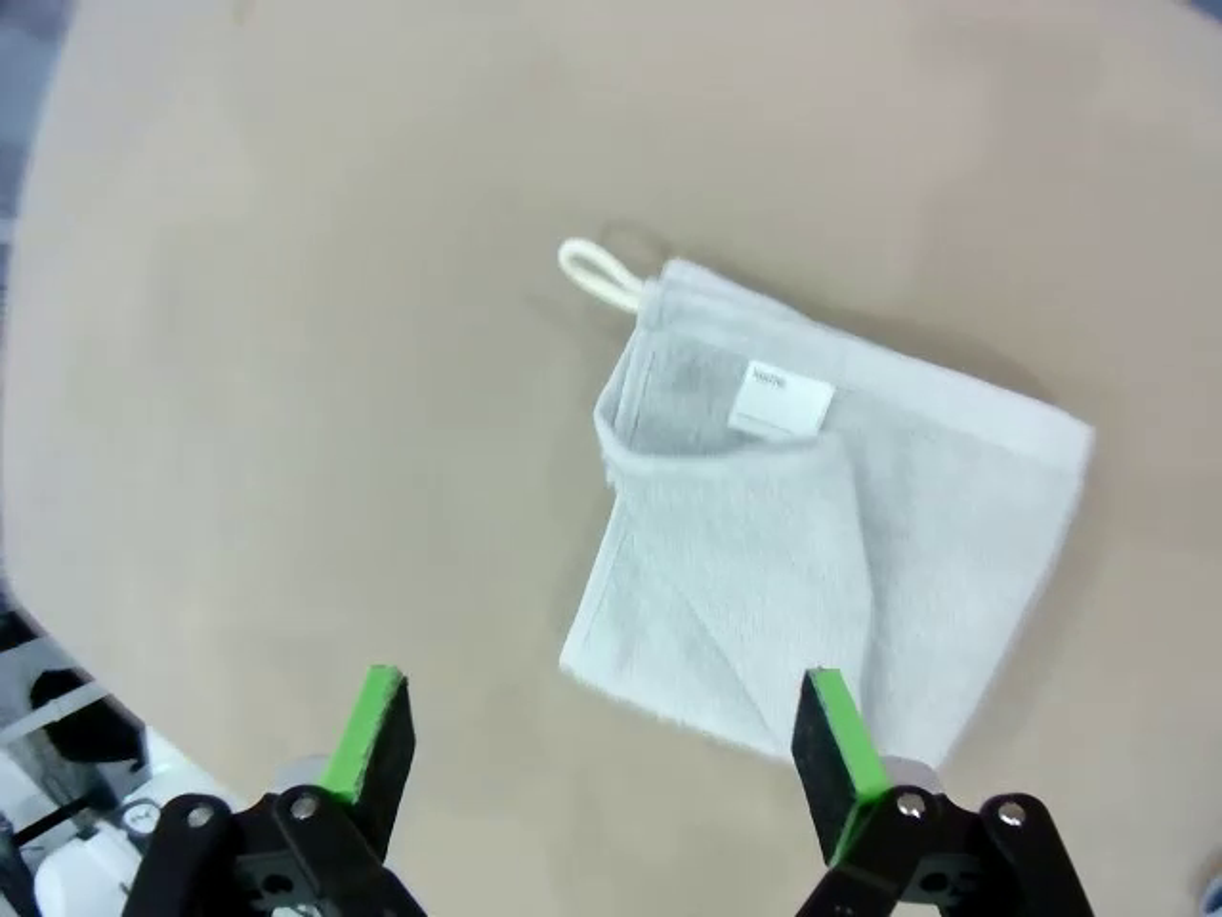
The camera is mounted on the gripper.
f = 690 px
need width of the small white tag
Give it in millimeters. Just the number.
30
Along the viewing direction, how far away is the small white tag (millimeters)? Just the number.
233
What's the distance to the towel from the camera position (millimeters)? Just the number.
230
